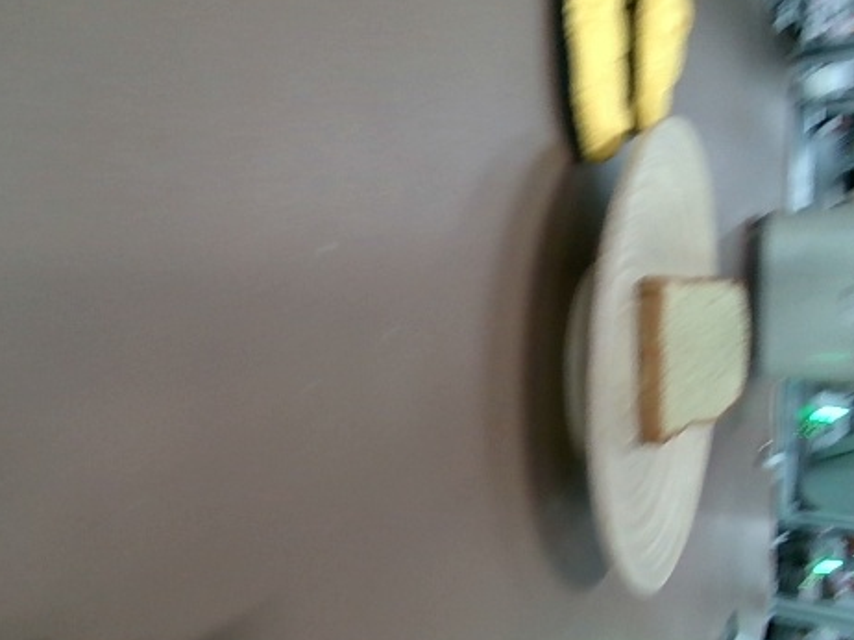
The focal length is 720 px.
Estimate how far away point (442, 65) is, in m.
0.286
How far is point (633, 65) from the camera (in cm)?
42.3
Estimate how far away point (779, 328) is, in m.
1.025
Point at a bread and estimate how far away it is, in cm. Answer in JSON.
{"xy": [694, 319], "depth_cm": 43.8}
